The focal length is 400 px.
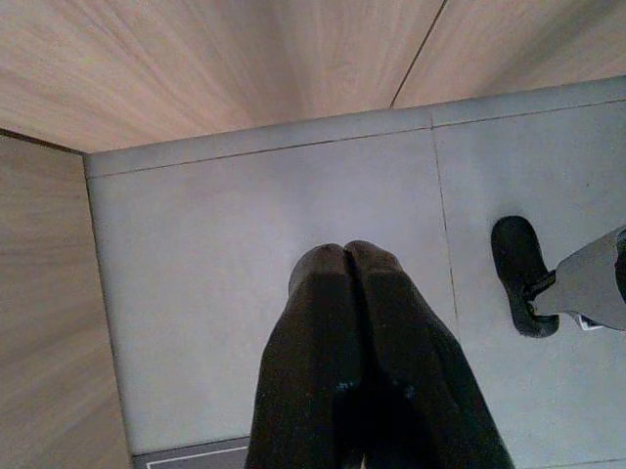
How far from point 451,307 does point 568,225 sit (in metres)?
0.229

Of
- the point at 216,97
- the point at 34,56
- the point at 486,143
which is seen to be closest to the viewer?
the point at 34,56

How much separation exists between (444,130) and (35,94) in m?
0.551

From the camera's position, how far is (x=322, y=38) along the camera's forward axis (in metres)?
0.350

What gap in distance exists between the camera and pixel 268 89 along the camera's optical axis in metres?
0.457

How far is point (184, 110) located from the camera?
488mm

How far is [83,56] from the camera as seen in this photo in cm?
32.2

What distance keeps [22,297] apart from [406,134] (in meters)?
0.591

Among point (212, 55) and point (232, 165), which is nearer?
point (212, 55)

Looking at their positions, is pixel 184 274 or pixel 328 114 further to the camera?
pixel 184 274

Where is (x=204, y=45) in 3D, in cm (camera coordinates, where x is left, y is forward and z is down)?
(9.4, 33.2, -15.9)

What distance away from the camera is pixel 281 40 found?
0.344 meters

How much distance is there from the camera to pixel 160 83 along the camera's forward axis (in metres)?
0.397

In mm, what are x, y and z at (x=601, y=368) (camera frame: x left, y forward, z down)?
(-468, 647, 223)

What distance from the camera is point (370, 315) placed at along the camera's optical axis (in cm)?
6.7

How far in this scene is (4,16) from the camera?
0.858 feet

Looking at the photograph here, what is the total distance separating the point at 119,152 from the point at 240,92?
0.330m

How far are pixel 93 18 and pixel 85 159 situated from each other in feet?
1.507

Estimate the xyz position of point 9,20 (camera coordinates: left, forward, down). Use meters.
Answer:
(0.207, 0.267, -0.144)

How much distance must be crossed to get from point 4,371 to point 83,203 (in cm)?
28.5

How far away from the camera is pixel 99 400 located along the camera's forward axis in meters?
0.615

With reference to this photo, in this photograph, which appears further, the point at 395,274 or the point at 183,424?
the point at 183,424

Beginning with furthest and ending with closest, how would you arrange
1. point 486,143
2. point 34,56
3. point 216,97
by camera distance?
point 486,143, point 216,97, point 34,56
